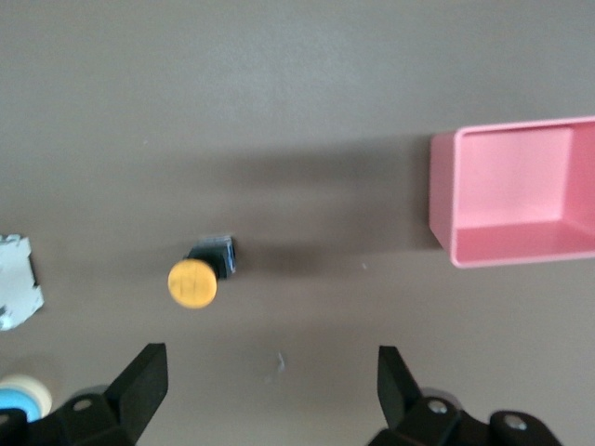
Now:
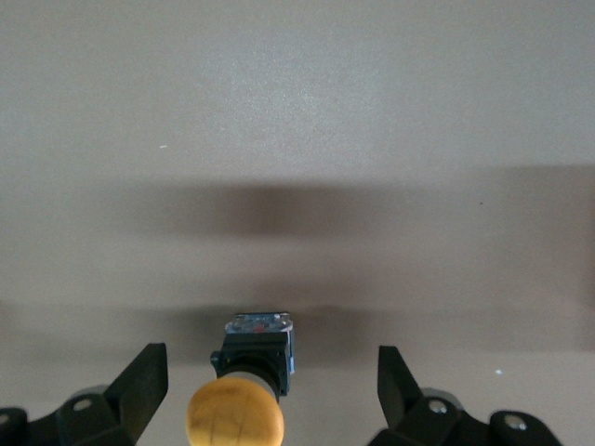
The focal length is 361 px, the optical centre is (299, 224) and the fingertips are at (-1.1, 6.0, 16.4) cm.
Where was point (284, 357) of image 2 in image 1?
[223, 257]
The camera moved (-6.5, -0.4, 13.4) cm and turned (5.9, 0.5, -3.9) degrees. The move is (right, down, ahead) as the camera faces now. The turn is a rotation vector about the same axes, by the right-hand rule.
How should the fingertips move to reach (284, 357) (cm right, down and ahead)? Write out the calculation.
Match in image 1: (223, 257)
Lens distortion: small
With the camera's turn undone = (223, 257) rotated by (-5.9, -0.5, 3.9) degrees = (215, 290)
Shift in x = 215 - 284 = -69 px
Pixels from centre = 215 - 299 = -84 px
Depth = (focal length * move right - pixels from centre * move ahead) / shift = (361 * (-6.5) - (-84) * 13.4) / (-69) = (-2346.5 - (-1125.6)) / (-69) = -1220.9 / (-69) = 17.7 cm
Right of the camera = (x - centre x) * depth / focal length = (284 - 299) * 17.7 / 361 = -0.7 cm
Down from the camera = (y - centre y) * depth / focal length = (357 - 224) * 17.7 / 361 = 6.5 cm
Offset = (right, down, depth) - fingertips = (-0.7, 6.5, 17.7) - (-1.1, 6.0, 16.4) = (0.4, 0.5, 1.3) cm
Would the fingertips close on that exact spot? maybe
